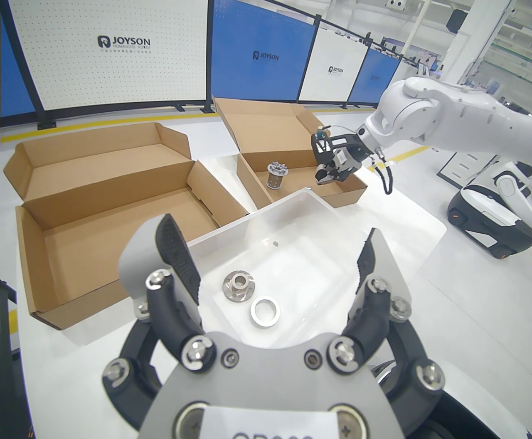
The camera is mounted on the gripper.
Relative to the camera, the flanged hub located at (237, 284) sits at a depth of 35.6 cm.
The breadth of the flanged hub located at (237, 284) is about 5.7 cm.
